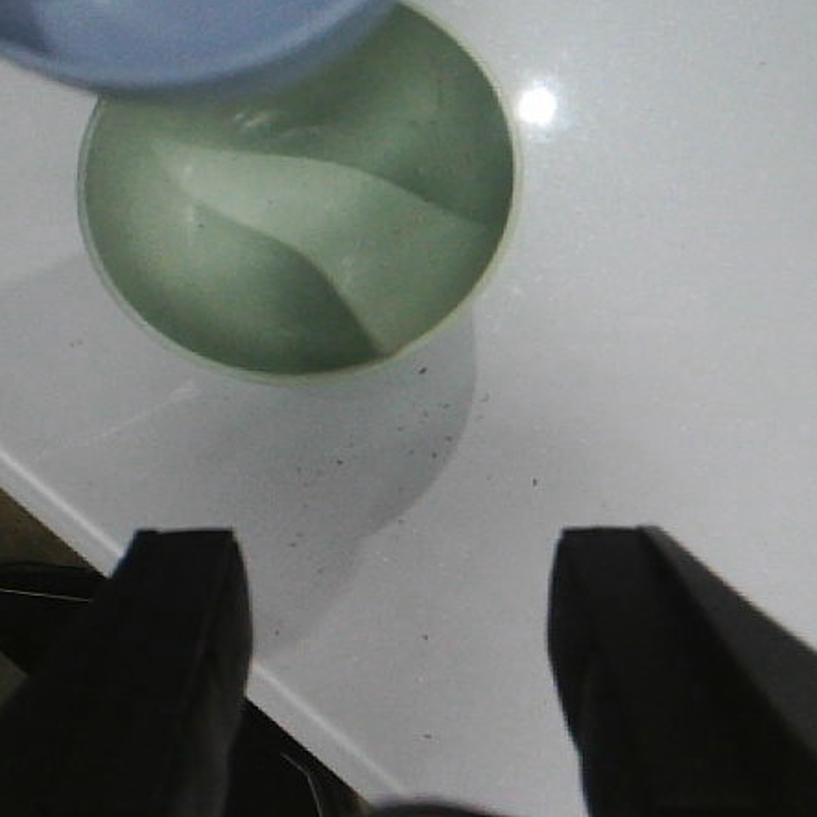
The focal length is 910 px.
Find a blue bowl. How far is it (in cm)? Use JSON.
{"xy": [192, 13], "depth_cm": 24.6}
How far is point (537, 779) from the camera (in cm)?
28.7
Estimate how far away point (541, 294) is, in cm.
33.1
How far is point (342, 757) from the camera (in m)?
0.290
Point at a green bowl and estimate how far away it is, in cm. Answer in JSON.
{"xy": [299, 231], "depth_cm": 32.1}
